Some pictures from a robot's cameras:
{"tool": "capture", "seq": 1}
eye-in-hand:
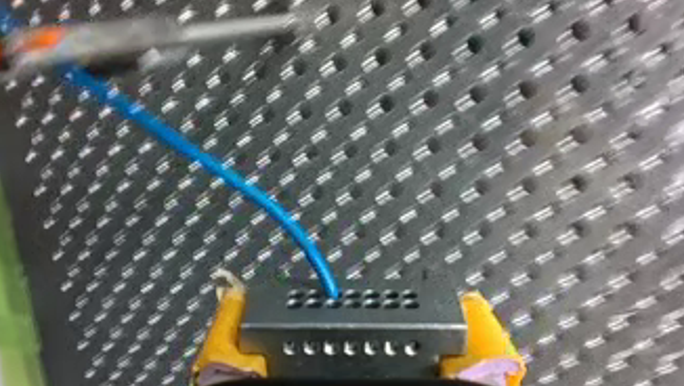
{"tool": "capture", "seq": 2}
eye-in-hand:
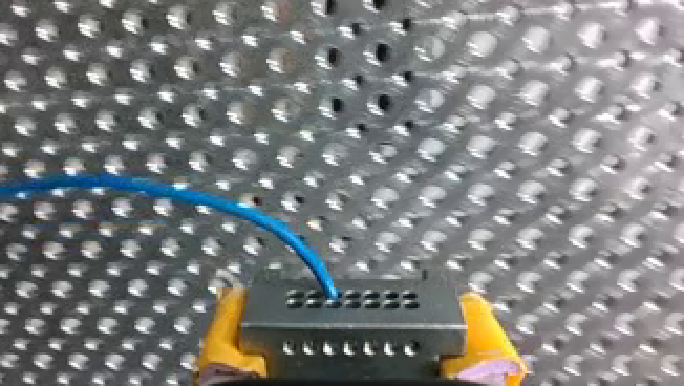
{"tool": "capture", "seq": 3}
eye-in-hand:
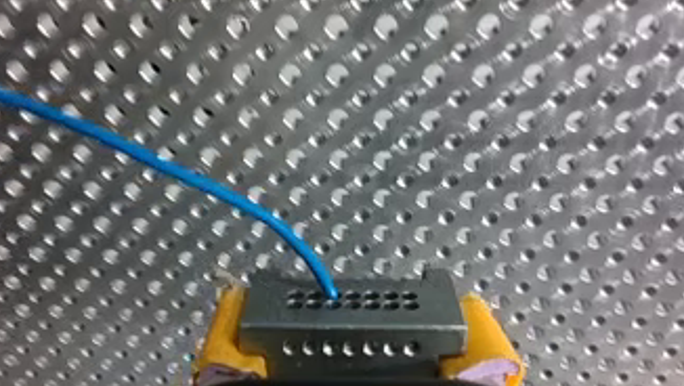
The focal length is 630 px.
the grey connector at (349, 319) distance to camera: 0.113 metres
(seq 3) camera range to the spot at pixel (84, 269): 0.334 metres
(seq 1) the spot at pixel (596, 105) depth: 0.252 metres
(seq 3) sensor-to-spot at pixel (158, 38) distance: 0.266 metres
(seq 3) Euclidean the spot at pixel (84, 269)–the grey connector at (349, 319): 0.261 metres
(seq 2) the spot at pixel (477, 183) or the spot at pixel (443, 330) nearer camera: the spot at pixel (443, 330)
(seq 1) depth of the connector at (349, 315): 0.113 metres
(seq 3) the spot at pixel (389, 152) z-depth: 0.283 metres
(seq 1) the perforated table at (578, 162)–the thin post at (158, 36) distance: 0.173 metres
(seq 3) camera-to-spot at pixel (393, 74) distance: 0.265 metres
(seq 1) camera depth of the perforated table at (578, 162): 0.261 metres
